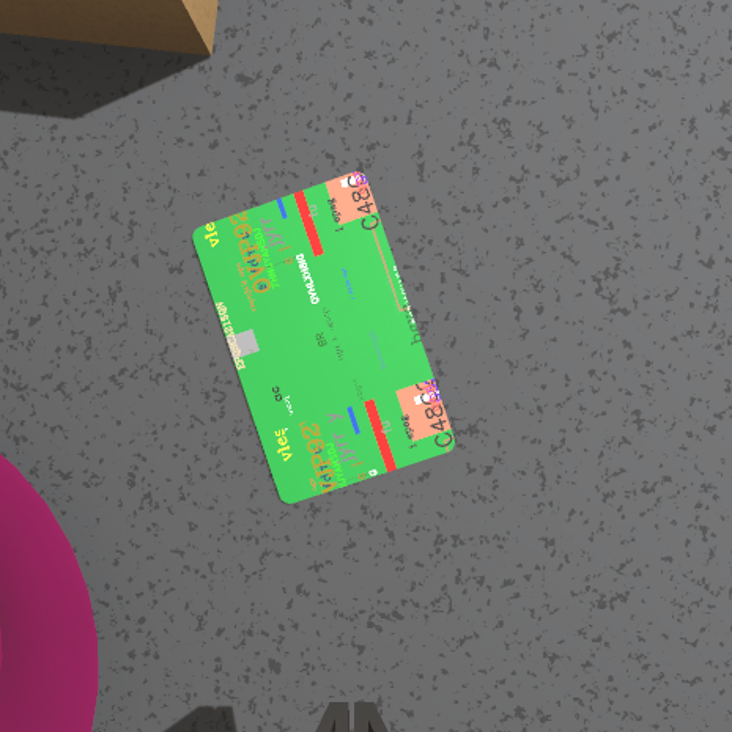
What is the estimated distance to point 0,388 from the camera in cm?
18.8

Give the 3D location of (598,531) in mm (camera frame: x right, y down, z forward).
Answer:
(67, 48, 183)

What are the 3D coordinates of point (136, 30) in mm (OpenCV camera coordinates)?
(-64, -93, 177)

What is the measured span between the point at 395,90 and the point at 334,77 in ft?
0.060

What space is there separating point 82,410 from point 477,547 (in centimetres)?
12.4

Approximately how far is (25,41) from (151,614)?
17.6cm

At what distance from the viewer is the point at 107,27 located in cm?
17.7

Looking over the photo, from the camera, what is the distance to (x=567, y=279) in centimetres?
18.4

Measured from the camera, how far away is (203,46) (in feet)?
0.595

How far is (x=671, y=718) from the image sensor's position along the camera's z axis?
0.596 feet

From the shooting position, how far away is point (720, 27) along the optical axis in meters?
0.184

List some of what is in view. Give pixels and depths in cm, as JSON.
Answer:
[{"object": "card", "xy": [323, 339], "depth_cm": 18.5}]

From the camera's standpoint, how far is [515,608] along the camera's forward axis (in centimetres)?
18.3

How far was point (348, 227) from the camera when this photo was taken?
0.185 m

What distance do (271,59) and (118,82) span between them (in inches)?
1.81
